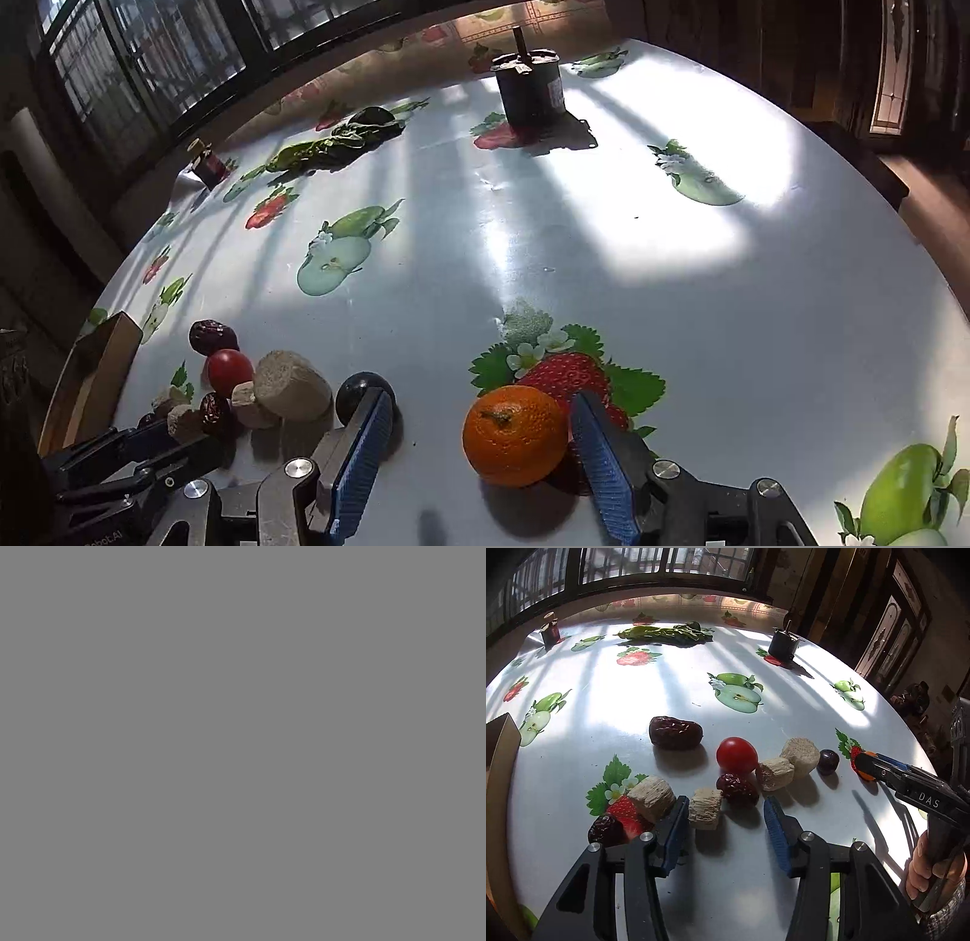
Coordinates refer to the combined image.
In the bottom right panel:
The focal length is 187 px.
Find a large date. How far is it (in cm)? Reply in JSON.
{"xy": [675, 732], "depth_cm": 13.7}
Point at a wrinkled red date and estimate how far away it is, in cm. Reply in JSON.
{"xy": [737, 790], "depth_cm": 12.4}
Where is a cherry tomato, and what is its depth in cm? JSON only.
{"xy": [737, 753], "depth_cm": 13.2}
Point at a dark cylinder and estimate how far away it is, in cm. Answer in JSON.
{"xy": [784, 645], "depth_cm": 32.1}
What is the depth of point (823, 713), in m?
0.25
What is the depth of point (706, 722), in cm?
18.0
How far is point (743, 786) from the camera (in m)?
0.12
